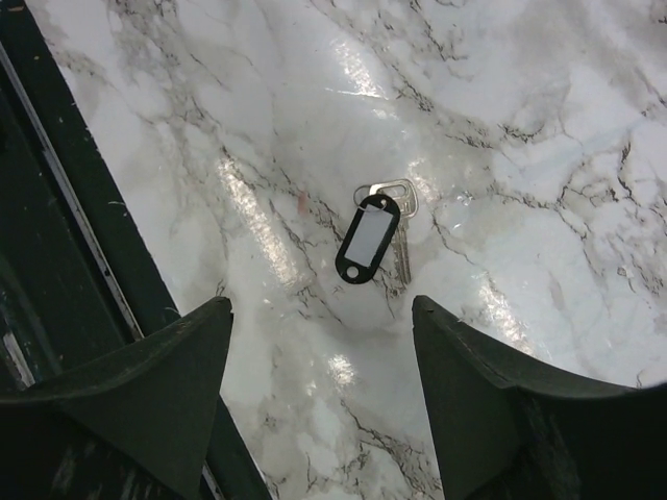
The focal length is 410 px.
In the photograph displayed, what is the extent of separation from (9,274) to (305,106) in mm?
204

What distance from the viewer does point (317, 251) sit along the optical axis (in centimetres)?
21.8

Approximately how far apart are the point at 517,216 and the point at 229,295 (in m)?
0.16

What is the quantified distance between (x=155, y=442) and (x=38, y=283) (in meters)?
0.21

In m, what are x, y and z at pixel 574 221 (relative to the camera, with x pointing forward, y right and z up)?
(0.199, 0.117, 0.015)

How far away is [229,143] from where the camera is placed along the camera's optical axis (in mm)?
224

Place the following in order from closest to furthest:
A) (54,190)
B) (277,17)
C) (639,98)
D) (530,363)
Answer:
1. (530,363)
2. (639,98)
3. (277,17)
4. (54,190)

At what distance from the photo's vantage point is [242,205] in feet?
0.73

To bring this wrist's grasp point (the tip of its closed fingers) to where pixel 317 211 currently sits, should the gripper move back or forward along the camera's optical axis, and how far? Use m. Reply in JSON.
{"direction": "forward", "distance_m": 0.068}

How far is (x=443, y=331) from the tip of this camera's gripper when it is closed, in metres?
0.06

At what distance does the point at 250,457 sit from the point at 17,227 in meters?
0.20

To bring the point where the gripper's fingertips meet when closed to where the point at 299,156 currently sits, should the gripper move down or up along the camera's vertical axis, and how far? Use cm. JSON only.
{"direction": "up", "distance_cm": 7.1}

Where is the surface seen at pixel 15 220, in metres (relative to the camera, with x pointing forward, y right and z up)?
(0.244, -0.194, 0.019)

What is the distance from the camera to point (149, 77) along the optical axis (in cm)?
23.1

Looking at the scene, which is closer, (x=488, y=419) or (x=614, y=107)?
(x=488, y=419)

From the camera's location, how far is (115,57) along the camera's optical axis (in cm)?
23.4

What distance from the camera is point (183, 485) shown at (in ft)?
0.33

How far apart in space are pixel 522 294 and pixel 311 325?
109mm

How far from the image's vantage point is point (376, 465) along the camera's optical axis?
0.21m

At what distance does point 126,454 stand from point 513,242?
0.609ft

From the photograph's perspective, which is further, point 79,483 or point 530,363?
point 530,363

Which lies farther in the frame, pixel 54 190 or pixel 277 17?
pixel 54 190

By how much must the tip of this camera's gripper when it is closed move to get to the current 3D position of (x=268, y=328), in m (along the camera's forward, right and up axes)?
(0.073, -0.031, -0.022)

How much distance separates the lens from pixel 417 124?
0.687 feet

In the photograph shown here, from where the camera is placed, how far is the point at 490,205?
20.5 cm

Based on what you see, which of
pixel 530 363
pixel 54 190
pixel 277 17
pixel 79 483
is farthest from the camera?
pixel 54 190

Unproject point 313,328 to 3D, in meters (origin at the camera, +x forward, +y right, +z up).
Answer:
(0.218, -0.012, -0.041)
